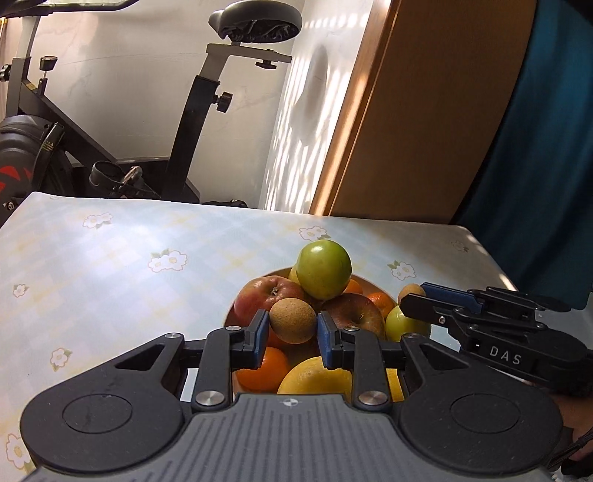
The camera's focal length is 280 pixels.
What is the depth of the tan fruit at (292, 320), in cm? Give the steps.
Physical span ≈ 2.5 cm
Edges: (292, 298), (292, 343)
Span in the image = 343 − 298 = 45 px
Distance from the camera = focal length × physical span / span in the image = 280 × 2.5 / 45 = 15.6 cm
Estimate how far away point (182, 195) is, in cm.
75.0
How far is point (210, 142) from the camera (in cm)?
91.3
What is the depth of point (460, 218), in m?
0.559
